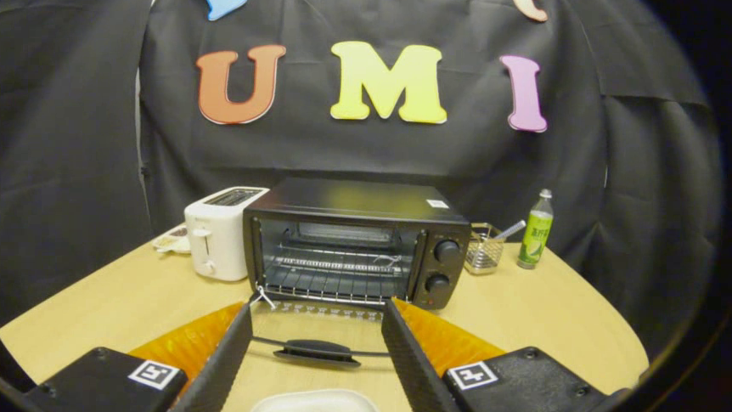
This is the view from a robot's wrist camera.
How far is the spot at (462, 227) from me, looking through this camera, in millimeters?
About 365 millimeters

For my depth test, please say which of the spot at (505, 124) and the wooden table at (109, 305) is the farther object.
The spot at (505, 124)

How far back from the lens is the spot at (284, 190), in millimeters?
About 497 millimeters

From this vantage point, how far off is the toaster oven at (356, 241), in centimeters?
About 59.7 centimeters

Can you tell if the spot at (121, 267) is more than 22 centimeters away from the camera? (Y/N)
Y

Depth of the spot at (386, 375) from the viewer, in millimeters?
About 285 millimeters

